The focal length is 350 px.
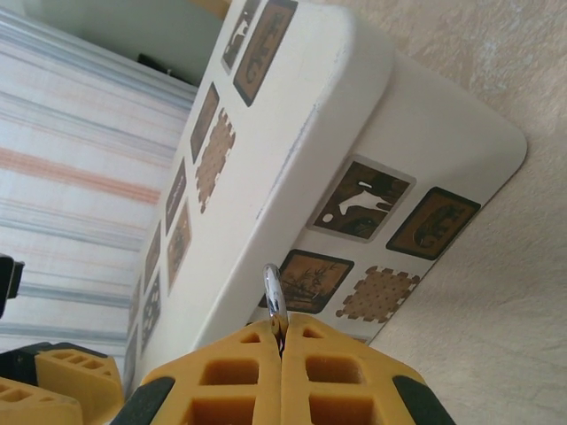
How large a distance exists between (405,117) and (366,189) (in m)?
0.02

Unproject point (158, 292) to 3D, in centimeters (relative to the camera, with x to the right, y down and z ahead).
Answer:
(-6.9, 4.6, 19.4)

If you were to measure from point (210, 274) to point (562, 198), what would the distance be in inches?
4.68

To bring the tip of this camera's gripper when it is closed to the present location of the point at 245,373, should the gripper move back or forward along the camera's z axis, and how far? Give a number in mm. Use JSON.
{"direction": "back", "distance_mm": 21}

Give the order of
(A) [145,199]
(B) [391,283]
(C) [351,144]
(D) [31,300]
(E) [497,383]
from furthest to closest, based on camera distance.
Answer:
(A) [145,199], (D) [31,300], (B) [391,283], (E) [497,383], (C) [351,144]

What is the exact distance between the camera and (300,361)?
0.07m

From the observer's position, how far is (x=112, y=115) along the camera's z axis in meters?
0.73

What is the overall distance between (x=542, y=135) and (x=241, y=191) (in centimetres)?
10.6

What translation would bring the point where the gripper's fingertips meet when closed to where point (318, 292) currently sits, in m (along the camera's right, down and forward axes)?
(0.013, -0.004, 0.033)

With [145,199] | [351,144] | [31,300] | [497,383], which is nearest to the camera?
[351,144]

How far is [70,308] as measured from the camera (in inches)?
26.26

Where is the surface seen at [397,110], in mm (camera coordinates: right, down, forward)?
(31, -27, 94)

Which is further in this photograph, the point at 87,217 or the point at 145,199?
the point at 145,199

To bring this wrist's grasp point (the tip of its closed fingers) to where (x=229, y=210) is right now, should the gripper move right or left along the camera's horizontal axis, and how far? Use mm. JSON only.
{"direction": "left", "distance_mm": 19}

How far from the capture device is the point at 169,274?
178 mm

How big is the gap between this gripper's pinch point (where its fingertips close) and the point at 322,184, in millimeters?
42

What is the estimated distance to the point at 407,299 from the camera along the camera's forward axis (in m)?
0.15

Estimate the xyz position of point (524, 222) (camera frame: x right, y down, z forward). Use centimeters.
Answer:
(8.3, 0.4, 11.8)

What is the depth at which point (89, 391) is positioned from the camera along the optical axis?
193 mm

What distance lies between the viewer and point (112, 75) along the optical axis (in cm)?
73.5

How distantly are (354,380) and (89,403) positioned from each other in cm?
18.6

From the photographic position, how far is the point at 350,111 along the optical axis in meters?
0.09

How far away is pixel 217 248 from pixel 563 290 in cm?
11.0

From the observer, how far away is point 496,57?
14.3cm

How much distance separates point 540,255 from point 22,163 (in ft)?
2.61

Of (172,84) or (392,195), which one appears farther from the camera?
(172,84)

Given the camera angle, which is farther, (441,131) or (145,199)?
(145,199)
